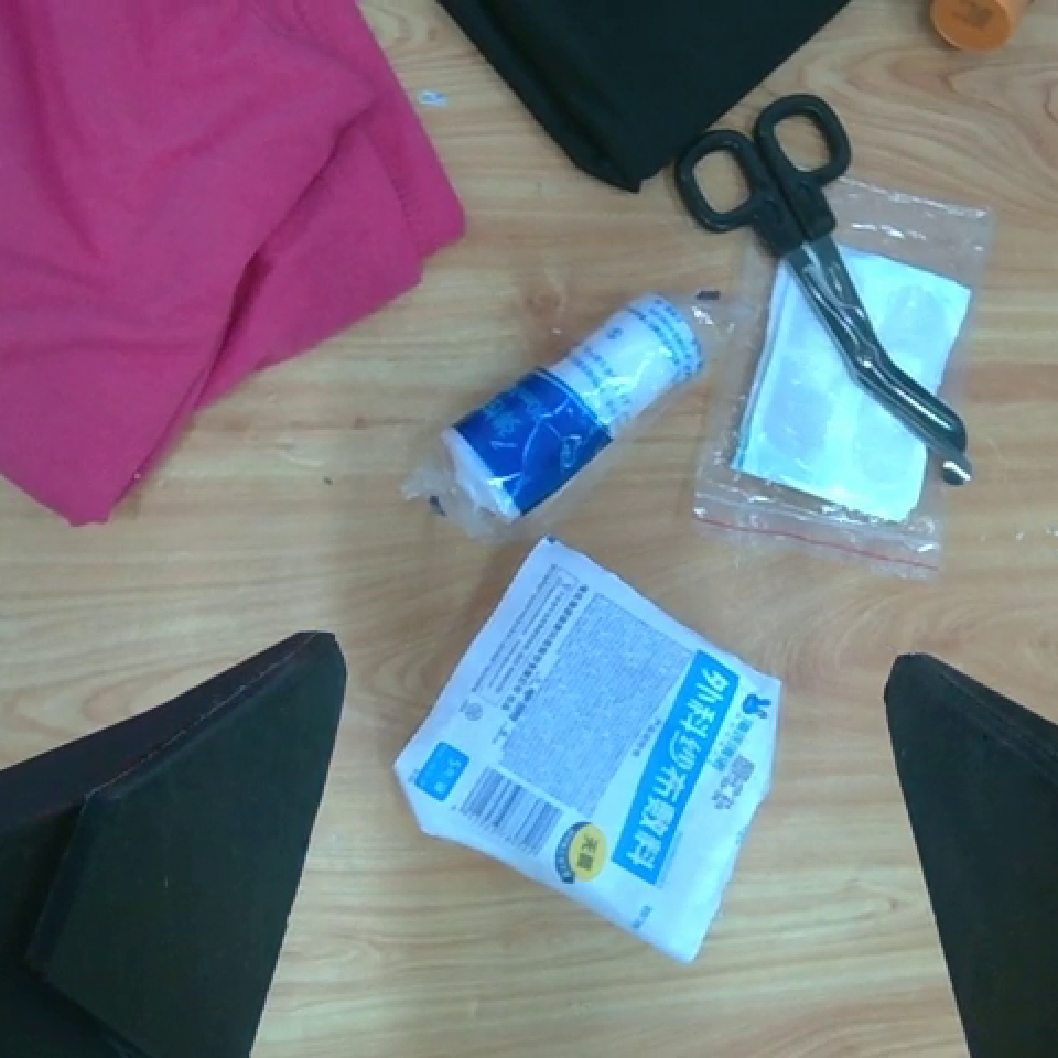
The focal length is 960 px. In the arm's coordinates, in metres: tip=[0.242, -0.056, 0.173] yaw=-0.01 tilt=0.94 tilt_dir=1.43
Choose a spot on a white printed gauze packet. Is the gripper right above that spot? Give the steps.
White printed gauze packet: pixel (600, 739)
Spot straight below the gripper: (530, 622)
Error right in the picture: about 0.022 m
Error up in the picture: about -0.036 m
Picture right, in the arm's axes = (cos(yaw), sin(yaw)) = (cos(-0.01), sin(-0.01)) = (1.000, -0.010)
Picture up, in the arm's axes = (-sin(yaw), cos(yaw)) = (0.010, 1.000)
Move = error right * picture right + error up * picture up = 0.022 * (1.000, -0.010) + (-0.036) * (0.010, 1.000) = (0.022, -0.036) m
Goal = tip + move = (0.242, -0.056) + (0.022, -0.036) = (0.264, -0.092) m
Distance to move = sqrt(0.022^2 + (-0.036)^2) = 0.042 m
Lined up (within 0.02 m)? 0.042 >= 0.02, so no
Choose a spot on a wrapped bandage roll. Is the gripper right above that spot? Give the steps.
Wrapped bandage roll: pixel (565, 406)
Spot straight below the gripper: (530, 622)
Error right in the picture: about 0.007 m
Error up in the picture: about 0.064 m
Picture right, in the arm's axes = (cos(yaw), sin(yaw)) = (cos(-0.01), sin(-0.01)) = (1.000, -0.010)
Picture up, in the arm's axes = (-sin(yaw), cos(yaw)) = (0.010, 1.000)
Move = error right * picture right + error up * picture up = 0.007 * (1.000, -0.010) + 0.064 * (0.010, 1.000) = (0.008, 0.064) m
Goal = tip + move = (0.242, -0.056) + (0.008, 0.064) = (0.250, 0.008) m
Distance to move = sqrt(0.008^2 + 0.064^2) = 0.064 m
Lined up (within 0.02 m)? 0.064 >= 0.02, so no
